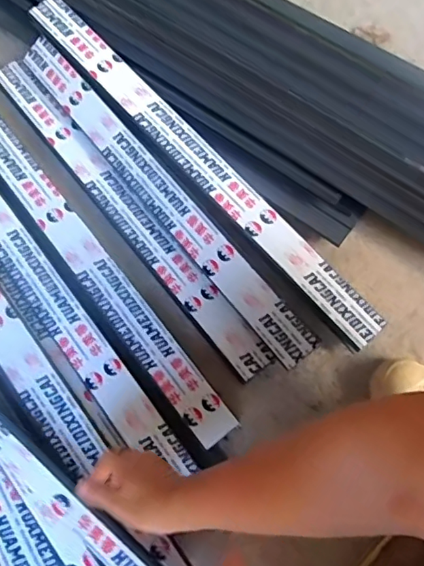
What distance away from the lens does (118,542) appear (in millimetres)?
554

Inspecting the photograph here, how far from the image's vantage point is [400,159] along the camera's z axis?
727 millimetres

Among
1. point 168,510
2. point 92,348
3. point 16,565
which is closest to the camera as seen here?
point 168,510

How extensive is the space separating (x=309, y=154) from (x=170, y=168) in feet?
0.67

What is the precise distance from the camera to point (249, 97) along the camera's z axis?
2.577 ft

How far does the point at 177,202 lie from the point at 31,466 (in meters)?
0.39

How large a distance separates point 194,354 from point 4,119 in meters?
0.48

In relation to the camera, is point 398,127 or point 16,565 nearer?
point 16,565

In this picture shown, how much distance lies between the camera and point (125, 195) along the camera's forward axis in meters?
0.78

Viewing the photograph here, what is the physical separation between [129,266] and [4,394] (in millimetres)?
241

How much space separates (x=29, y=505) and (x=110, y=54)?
0.65 m

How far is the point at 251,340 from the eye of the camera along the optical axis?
0.70m

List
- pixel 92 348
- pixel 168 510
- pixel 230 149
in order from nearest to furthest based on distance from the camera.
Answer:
pixel 168 510
pixel 92 348
pixel 230 149

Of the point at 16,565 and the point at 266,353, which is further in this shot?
the point at 266,353

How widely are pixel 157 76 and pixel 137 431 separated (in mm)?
549

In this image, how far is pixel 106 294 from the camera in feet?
2.33

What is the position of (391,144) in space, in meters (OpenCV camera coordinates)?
(0.250, -0.193, 0.728)

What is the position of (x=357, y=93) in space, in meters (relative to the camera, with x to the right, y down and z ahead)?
(0.206, -0.267, 0.737)

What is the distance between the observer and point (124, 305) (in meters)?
0.71

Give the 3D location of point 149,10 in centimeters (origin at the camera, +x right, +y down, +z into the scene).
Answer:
(-9.9, -42.7, 81.7)

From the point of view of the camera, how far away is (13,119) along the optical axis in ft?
2.80

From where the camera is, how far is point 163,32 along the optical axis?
0.81 meters

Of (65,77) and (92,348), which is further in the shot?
(65,77)
